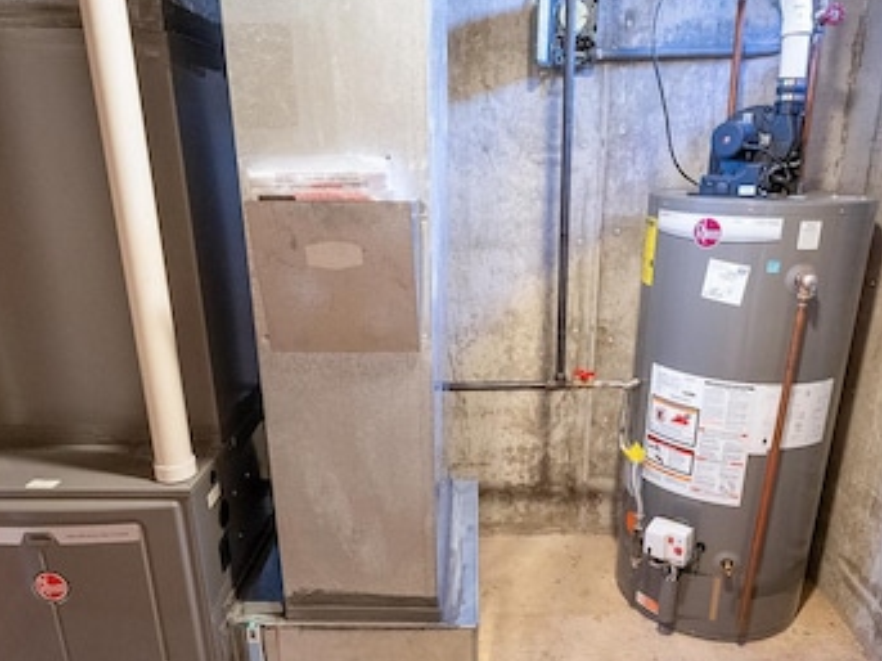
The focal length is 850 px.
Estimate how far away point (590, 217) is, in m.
2.700
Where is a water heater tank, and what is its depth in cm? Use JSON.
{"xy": [731, 394], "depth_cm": 228.6}
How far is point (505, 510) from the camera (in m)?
3.114
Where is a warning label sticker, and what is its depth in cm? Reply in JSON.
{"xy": [721, 430], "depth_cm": 233.0}
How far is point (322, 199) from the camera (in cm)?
148.8
